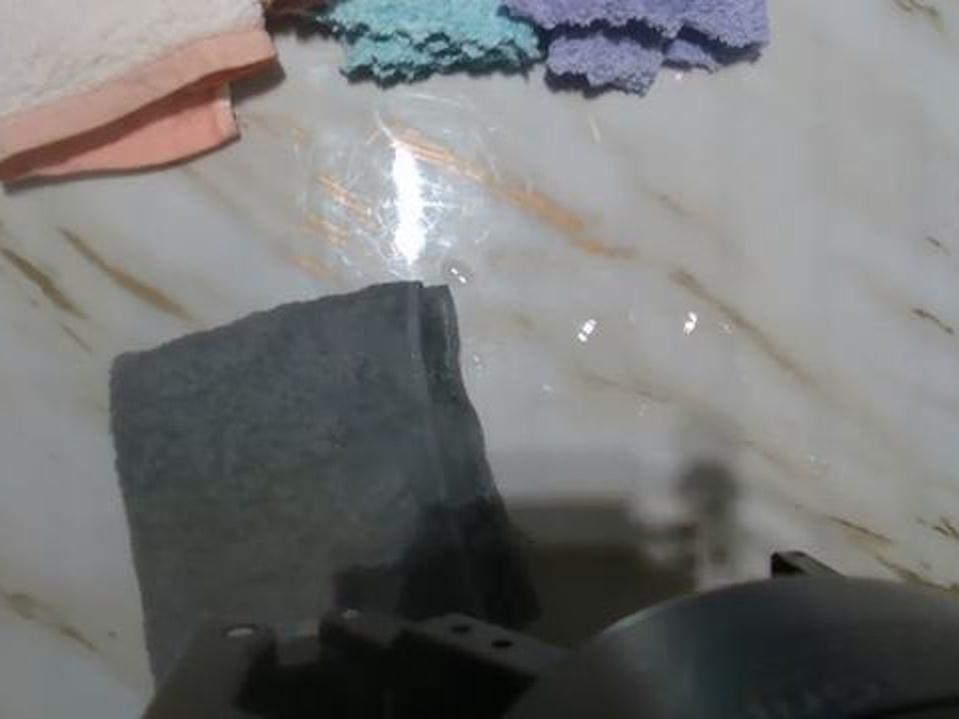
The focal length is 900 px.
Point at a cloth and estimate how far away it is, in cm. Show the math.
Pixel: (312, 500)
Edge pixels: (126, 509), (483, 451)
Span in pixels = sqrt((483 - 126)^2 + (509 - 451)^2) = 362 px
Actual span ≈ 16.0 cm
Depth = focal length * actual span / span in pixels = 900 * 16.0 / 362 = 39.8 cm
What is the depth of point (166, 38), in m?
0.399
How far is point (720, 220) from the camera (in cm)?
42.7
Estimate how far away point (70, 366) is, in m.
0.429
